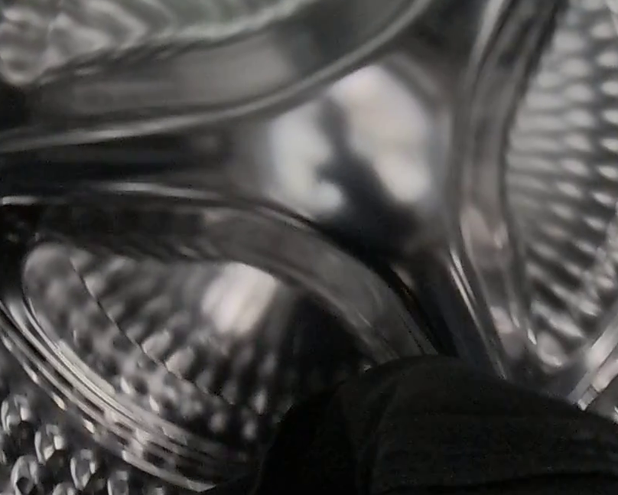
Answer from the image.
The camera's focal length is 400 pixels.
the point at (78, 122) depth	19 cm.
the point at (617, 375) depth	22 cm.
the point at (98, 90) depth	19 cm.
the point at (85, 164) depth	20 cm.
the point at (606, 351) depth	23 cm.
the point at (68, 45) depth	18 cm.
